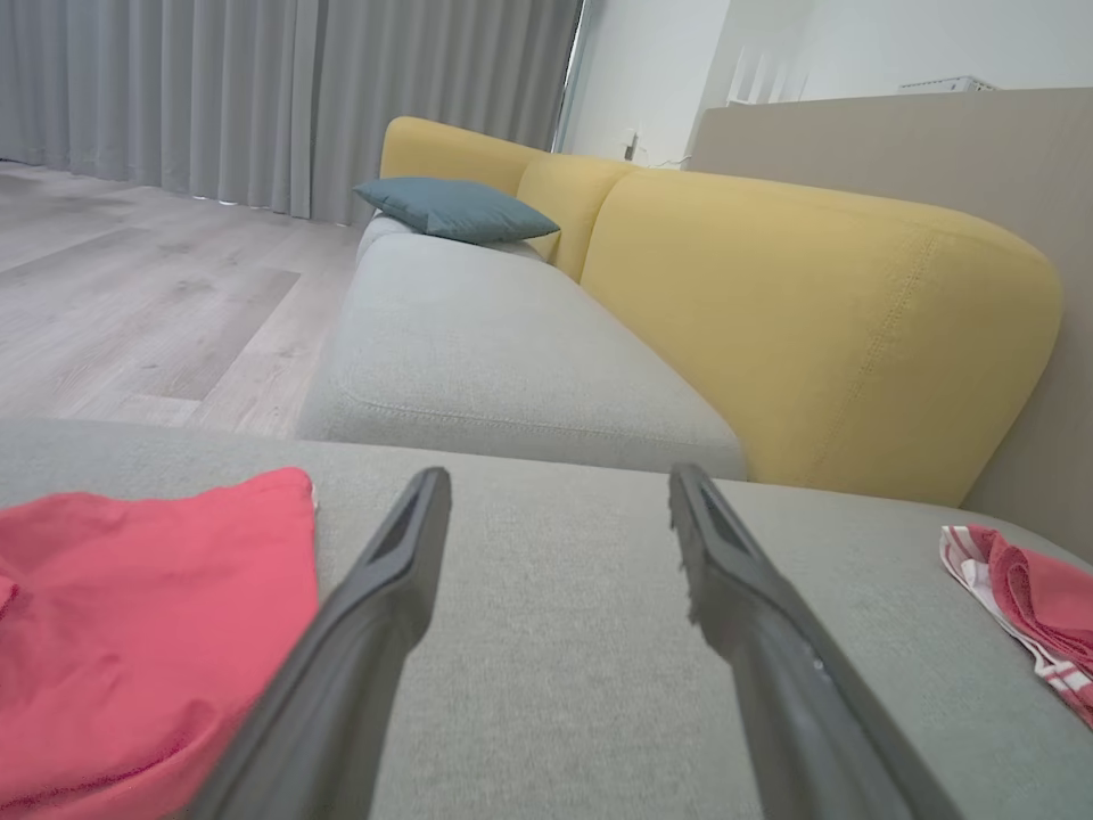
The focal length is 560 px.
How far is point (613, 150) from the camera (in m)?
2.42
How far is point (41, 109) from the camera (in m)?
2.76
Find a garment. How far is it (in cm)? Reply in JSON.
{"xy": [62, 630], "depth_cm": 20.5}
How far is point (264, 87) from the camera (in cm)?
296.7
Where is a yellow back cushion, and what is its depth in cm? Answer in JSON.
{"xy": [852, 314], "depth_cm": 66.6}
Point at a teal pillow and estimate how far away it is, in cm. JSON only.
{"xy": [451, 208], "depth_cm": 159.2}
